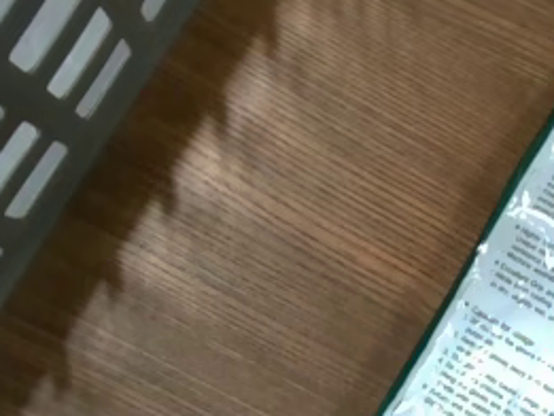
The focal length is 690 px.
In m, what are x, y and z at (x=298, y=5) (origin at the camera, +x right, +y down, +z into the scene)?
(0.009, -0.078, 0.279)

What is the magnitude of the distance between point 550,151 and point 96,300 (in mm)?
176

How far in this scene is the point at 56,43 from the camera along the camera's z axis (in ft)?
0.623

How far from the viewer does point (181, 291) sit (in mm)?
265

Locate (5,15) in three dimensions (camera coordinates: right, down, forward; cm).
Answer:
(-5.7, -4.1, 16.7)

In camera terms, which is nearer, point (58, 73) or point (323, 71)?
point (58, 73)

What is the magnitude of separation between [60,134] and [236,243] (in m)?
0.074

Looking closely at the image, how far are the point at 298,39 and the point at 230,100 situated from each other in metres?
0.036

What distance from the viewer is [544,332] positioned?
0.222 meters

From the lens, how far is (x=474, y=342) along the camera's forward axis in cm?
22.7

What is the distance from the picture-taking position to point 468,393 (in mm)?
223

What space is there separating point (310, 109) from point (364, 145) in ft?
0.081

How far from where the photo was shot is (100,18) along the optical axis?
204 millimetres

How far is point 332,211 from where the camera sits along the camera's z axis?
26.1cm

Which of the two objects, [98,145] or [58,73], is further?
[98,145]

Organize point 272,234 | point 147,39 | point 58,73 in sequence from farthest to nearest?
point 272,234, point 147,39, point 58,73

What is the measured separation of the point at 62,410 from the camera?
0.264 metres

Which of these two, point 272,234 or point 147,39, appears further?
point 272,234

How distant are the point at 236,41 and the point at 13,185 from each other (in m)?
0.108

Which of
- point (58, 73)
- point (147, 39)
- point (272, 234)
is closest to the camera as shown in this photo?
point (58, 73)

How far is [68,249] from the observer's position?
27.5 cm

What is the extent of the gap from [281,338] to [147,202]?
7.2 cm

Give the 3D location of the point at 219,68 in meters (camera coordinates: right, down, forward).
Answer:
(-0.020, -0.053, 0.279)
